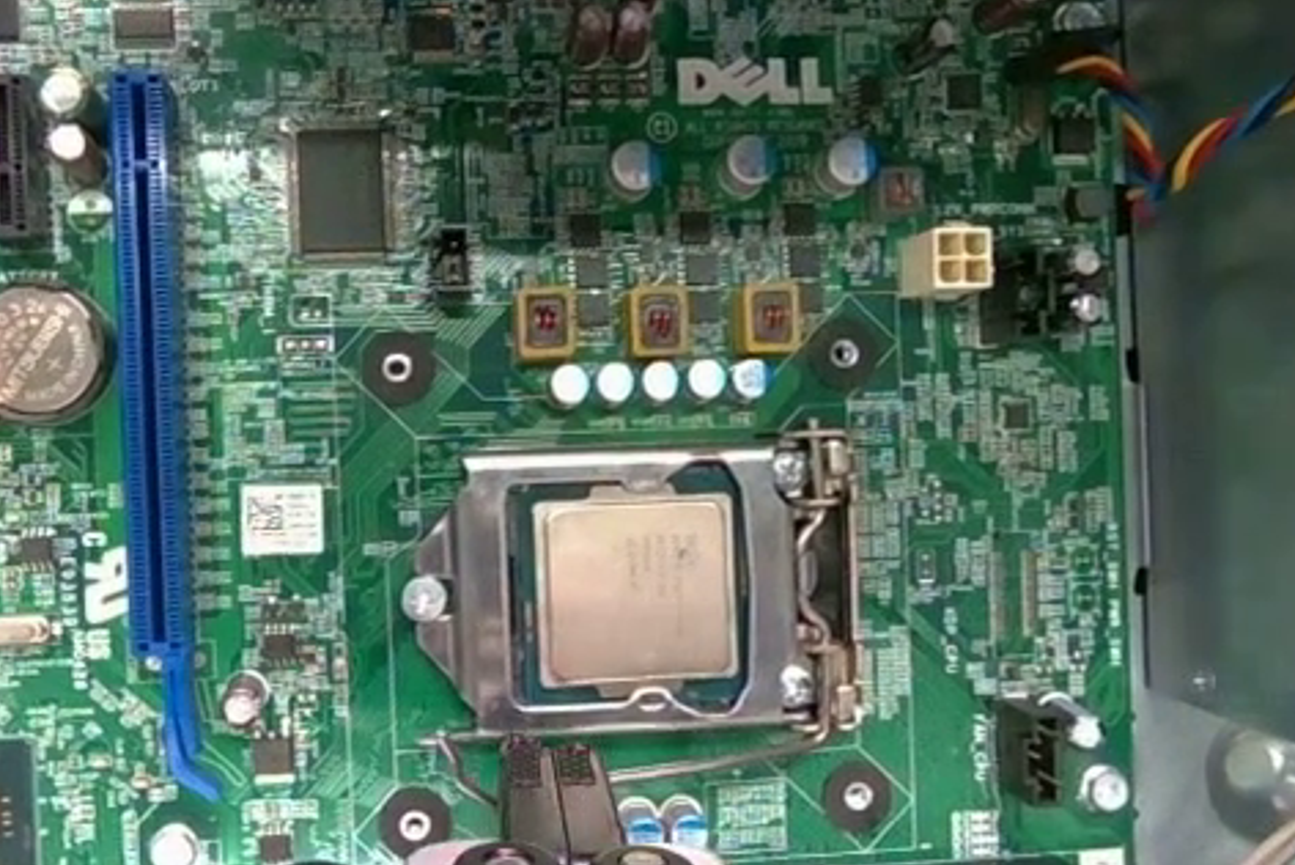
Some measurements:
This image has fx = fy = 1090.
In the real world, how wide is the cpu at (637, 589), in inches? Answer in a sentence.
In reality, the cpu at (637, 589) is 1.3 in wide.
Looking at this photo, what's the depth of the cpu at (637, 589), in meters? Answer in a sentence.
From where the picture was taken, the cpu at (637, 589) is about 0.176 m away.
